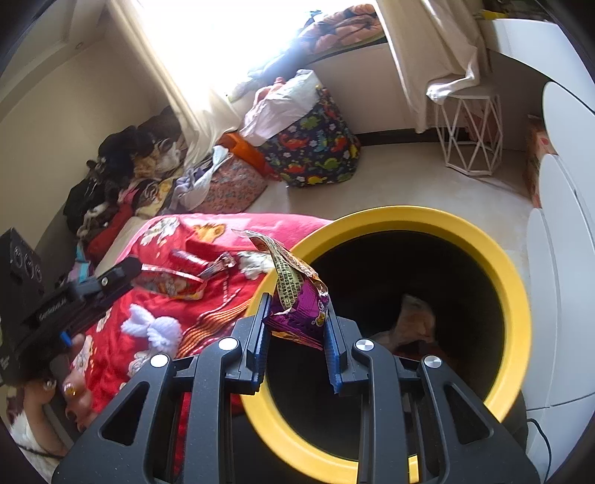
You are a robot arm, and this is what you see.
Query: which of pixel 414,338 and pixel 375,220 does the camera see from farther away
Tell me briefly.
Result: Pixel 414,338, by depth.
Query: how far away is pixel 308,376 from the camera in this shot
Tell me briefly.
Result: Its depth is about 23 cm.
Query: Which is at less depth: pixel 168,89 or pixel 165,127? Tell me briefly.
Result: Pixel 168,89 is the nearer one.
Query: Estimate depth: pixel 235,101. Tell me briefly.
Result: Pixel 235,101 sits about 144 cm away.
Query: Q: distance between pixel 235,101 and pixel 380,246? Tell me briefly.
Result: It comes to 170 cm.
